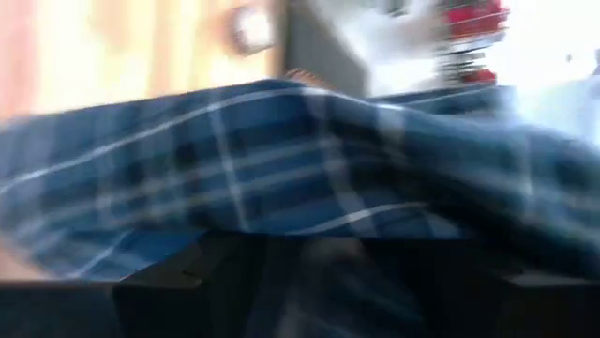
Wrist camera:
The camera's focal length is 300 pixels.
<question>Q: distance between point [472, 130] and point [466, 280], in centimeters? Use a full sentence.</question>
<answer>Point [472, 130] and point [466, 280] are 3.4 cm apart.</answer>
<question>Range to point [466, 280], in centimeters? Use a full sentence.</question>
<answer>Point [466, 280] lies at roughly 6.5 cm from the camera.</answer>
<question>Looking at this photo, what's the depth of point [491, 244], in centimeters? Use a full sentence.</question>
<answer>Point [491, 244] is at a depth of 7.5 cm.</answer>
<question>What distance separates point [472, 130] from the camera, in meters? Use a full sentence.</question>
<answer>Measured from the camera, point [472, 130] is 0.070 m away.</answer>
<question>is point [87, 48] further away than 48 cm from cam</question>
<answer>No</answer>
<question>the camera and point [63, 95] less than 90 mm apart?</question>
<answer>No</answer>
